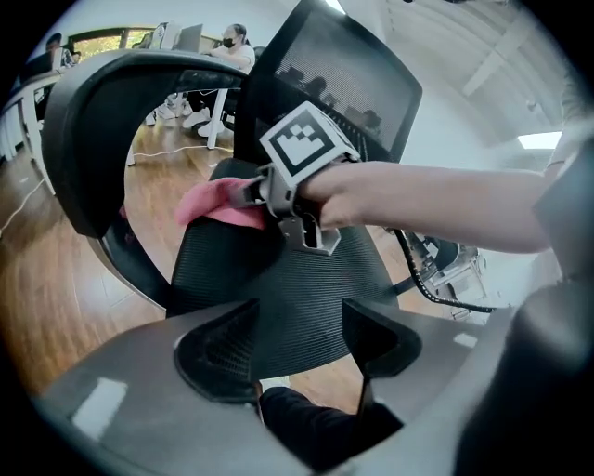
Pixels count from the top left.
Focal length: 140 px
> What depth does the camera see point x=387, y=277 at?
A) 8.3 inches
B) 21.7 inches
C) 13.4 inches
C
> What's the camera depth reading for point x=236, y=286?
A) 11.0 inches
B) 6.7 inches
B
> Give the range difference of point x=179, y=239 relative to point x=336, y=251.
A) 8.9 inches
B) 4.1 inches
A
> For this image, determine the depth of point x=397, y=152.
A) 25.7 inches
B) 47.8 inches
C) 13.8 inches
C
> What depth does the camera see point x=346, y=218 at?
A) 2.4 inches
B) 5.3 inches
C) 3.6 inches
B
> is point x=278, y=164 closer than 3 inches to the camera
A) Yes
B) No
B
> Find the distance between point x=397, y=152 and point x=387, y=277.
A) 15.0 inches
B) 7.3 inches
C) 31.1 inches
A
